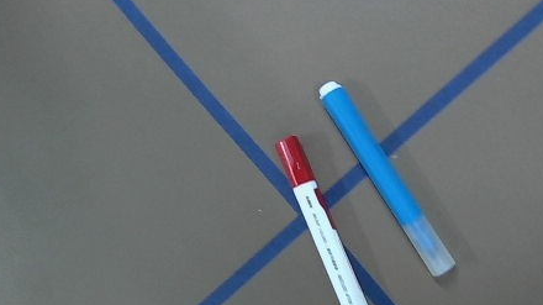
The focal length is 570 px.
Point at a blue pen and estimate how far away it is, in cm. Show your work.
Position in the image: (337, 101)
Opposite edges: (326, 84), (446, 272)
Size in the image = sqrt((446 - 326)^2 + (272 - 84)^2) = 223 px
Physical size ≈ 13.1 cm
Depth = focal length * physical size / size in the image = 570 * 13.1 / 223 = 33.5 cm
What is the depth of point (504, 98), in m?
0.333
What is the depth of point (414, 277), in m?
0.346
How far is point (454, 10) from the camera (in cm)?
33.9
